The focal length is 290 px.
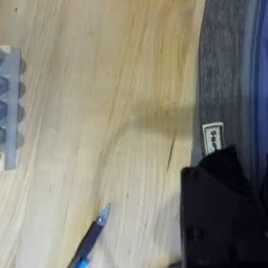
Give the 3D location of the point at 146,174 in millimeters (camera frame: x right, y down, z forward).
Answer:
(12, 38, 272)

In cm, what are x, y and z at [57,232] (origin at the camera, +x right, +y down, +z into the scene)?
(-7.4, 9.6, 29.5)

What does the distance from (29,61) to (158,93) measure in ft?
0.471

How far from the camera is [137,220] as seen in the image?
0.271 meters

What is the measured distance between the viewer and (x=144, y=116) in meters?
0.278

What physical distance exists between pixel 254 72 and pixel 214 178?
0.068 m

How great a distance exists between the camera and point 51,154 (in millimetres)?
305

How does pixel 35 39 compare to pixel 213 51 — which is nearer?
pixel 213 51

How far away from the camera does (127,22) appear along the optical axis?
0.293m

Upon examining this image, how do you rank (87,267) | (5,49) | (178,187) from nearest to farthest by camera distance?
(178,187)
(87,267)
(5,49)

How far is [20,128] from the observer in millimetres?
318

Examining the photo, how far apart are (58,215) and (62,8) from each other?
21.1 centimetres

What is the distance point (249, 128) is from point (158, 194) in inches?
5.02

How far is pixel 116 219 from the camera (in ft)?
0.910

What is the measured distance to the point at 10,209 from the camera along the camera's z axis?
31.3 centimetres

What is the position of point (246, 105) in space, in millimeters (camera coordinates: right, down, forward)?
(67, -17, 166)

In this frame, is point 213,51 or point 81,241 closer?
point 213,51

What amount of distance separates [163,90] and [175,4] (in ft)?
0.277

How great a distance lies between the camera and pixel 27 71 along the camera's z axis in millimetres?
322

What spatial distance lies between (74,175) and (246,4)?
0.699 ft

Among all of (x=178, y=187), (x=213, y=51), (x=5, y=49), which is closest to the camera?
(x=213, y=51)

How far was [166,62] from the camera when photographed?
0.277m

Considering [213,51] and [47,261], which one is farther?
[47,261]
